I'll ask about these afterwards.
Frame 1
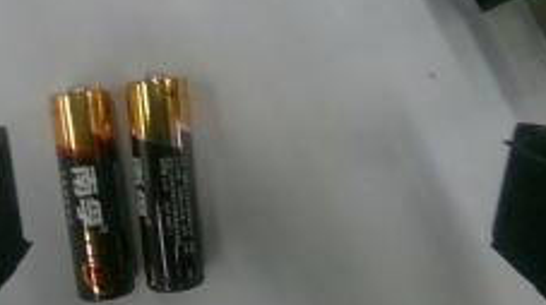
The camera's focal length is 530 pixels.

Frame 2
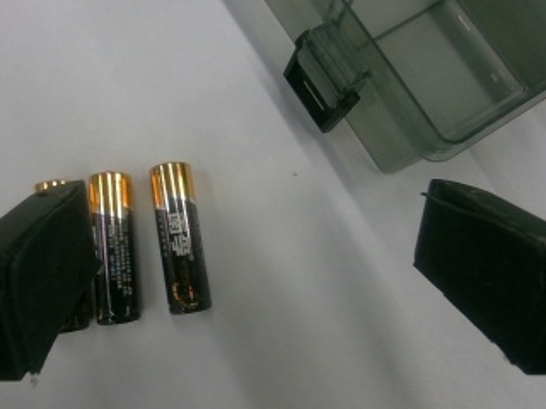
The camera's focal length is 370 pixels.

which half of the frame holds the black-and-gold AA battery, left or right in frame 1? left
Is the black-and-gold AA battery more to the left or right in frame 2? left
